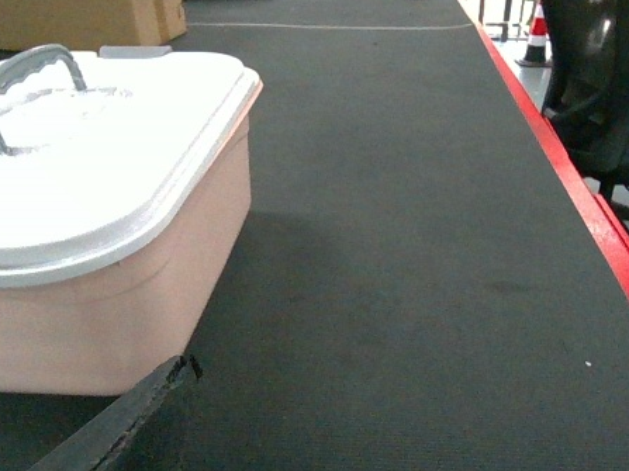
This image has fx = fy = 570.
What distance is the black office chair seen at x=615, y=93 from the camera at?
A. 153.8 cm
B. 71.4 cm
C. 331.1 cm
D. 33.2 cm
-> A. 153.8 cm
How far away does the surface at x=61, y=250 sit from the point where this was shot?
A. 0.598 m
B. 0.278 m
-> B. 0.278 m
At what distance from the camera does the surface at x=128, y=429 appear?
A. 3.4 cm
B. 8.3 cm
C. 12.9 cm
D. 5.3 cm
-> B. 8.3 cm
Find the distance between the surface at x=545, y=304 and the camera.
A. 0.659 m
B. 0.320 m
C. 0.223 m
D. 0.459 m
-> D. 0.459 m
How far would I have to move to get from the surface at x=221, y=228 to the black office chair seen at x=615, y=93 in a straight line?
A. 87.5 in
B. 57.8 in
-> B. 57.8 in
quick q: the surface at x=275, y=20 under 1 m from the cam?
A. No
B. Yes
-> A. No
